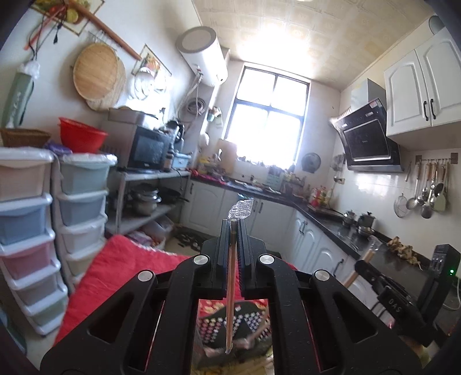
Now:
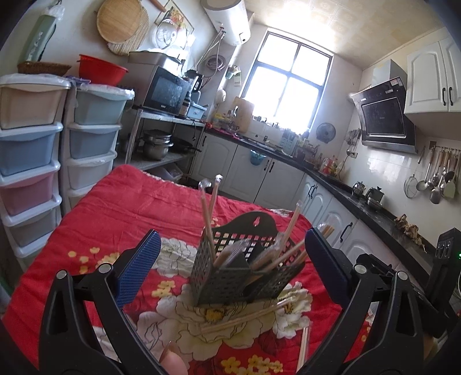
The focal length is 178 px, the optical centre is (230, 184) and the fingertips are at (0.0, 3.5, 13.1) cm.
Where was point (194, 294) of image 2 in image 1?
[194, 360]
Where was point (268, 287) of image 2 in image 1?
[255, 350]
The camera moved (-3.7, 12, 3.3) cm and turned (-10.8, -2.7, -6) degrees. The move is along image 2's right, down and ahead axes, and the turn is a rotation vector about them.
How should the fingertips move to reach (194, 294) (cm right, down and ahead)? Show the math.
Match in image 1: (194, 360)
Lens distortion: too large to triangulate
Depth by eye ≈ 24.7 cm
Right of the camera ≈ -5.8 cm
Down from the camera ≈ 18.0 cm
From the fingertips = (right, down, depth) - fingertips = (-5.8, 18.0, 24.7) - (0.0, 3.5, 13.1) = (-5.8, 14.5, 11.6) cm
Between the fingers? no
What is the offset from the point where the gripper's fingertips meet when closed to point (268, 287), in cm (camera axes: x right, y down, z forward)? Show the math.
Match in image 1: (255, 350)
Lens distortion: too large to triangulate
Depth by eye ≈ 27.6 cm
Right of the camera ≈ 6.9 cm
Down from the camera ≈ 18.6 cm
From the fingertips = (right, down, depth) - fingertips = (6.9, 18.6, 27.6) - (0.0, 3.5, 13.1) = (6.9, 15.1, 14.5) cm
Between the fingers? no
